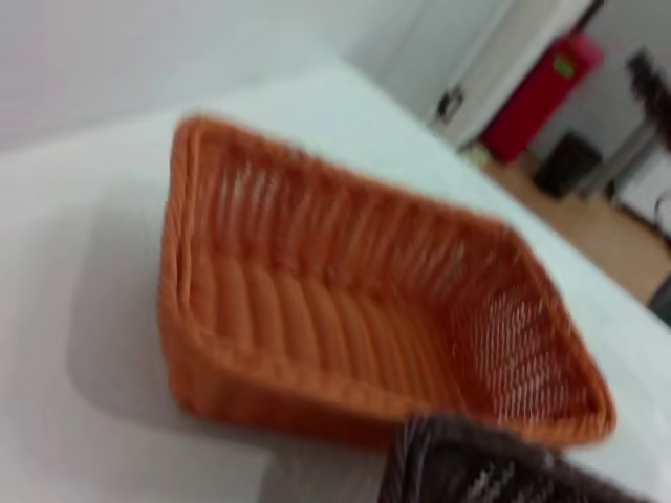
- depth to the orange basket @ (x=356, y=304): 502 mm
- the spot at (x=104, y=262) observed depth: 422 mm
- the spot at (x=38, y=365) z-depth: 353 mm
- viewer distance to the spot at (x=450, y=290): 536 mm
